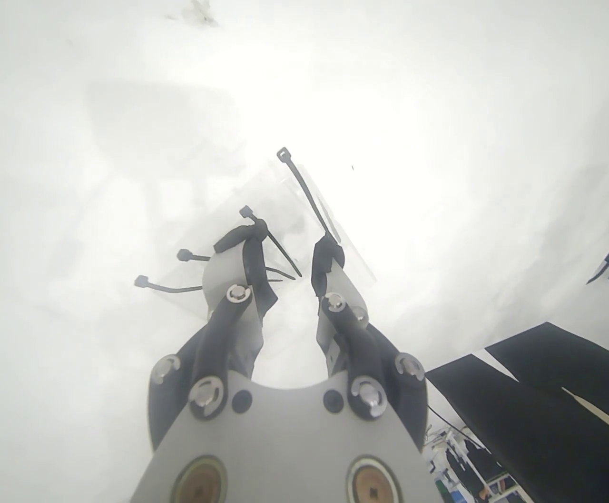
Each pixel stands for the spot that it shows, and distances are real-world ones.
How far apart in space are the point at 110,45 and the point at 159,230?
0.09 metres

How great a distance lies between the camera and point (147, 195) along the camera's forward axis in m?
0.12

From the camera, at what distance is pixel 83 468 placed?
0.730ft

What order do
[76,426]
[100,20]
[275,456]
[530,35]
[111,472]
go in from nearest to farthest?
[275,456] → [100,20] → [530,35] → [76,426] → [111,472]

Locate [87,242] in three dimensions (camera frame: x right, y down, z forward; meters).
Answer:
(-0.120, -0.005, 0.124)

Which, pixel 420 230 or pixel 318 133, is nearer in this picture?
pixel 318 133

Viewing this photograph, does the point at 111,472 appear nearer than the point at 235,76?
No

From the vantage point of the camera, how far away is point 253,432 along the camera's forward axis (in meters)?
0.05

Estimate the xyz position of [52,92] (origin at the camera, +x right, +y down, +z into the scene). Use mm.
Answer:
(-107, -70, 94)

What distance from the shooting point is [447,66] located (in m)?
0.13

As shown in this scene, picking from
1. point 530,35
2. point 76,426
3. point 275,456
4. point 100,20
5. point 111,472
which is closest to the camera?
point 275,456

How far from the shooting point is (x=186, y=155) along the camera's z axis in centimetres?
11.8

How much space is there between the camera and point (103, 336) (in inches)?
6.12

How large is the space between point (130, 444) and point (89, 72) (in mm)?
322

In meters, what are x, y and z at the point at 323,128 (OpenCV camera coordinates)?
(0.019, -0.075, 0.131)

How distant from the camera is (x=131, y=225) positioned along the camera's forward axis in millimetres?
126

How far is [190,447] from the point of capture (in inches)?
2.00

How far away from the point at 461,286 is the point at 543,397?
528mm

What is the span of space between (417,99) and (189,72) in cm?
13.6

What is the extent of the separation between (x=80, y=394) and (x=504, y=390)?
81.1 cm

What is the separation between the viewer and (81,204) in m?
0.12

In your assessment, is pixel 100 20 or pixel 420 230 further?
pixel 420 230

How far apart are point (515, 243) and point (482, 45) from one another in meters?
0.21
